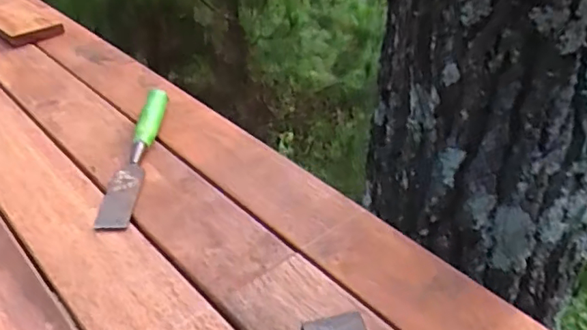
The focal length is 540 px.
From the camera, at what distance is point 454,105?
622mm

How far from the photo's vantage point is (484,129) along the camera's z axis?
0.61 meters

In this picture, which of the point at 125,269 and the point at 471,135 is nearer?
the point at 125,269

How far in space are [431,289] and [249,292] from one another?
0.501 ft

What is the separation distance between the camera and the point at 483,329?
0.41 metres

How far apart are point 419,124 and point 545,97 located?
0.489ft

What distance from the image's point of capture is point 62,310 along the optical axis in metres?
0.44

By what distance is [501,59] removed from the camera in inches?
22.00

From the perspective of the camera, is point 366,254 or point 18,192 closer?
point 366,254

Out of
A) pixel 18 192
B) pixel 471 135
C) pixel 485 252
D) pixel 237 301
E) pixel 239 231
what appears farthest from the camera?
pixel 485 252

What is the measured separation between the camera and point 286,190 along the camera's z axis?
1.817 feet

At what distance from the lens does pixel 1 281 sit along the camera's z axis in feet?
1.53

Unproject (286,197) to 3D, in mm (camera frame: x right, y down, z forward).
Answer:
(-7, 33, 545)

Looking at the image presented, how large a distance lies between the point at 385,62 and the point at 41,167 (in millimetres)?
443

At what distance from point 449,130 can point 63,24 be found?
686 millimetres

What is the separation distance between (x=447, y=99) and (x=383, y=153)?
15.3 centimetres

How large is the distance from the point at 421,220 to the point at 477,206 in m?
0.08

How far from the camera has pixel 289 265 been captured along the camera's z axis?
1.555ft

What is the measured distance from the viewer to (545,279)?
2.357 feet

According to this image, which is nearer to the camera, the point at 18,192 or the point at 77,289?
the point at 77,289

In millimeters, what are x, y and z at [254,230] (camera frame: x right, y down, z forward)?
(-36, 62, 509)

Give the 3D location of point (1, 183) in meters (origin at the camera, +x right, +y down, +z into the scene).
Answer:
(-0.313, 0.019, 0.577)

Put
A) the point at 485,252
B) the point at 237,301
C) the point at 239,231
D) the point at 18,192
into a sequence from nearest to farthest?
the point at 237,301
the point at 239,231
the point at 18,192
the point at 485,252
